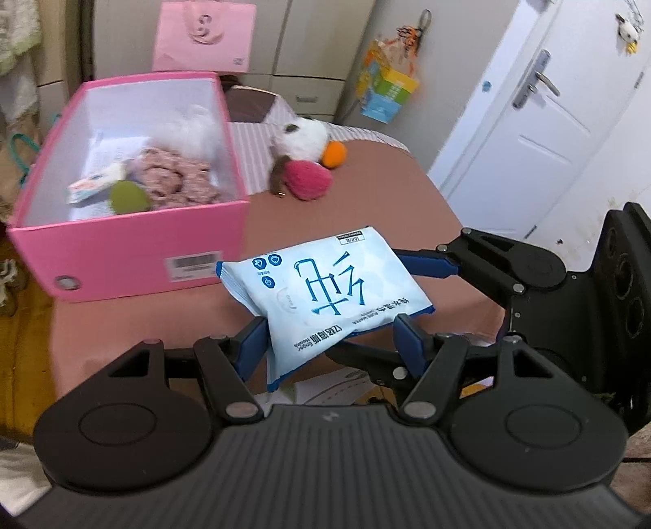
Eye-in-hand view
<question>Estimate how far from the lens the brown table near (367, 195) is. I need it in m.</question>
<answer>The camera is 0.449 meters from the brown table near (367, 195).</answer>
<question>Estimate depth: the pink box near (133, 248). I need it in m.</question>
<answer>It's 0.199 meters away.</answer>
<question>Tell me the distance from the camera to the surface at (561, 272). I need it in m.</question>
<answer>0.158 meters, roughly.</answer>
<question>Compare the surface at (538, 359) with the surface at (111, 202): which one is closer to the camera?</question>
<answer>The surface at (538, 359) is the nearer one.</answer>
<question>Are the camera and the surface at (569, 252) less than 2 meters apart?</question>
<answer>Yes</answer>
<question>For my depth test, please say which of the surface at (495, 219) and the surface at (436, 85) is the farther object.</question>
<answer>The surface at (495, 219) is farther.</answer>
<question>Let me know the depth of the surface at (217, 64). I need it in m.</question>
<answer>Estimated at 0.774 meters.</answer>
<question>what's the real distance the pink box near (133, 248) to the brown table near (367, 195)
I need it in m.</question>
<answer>It's about 0.336 meters.</answer>
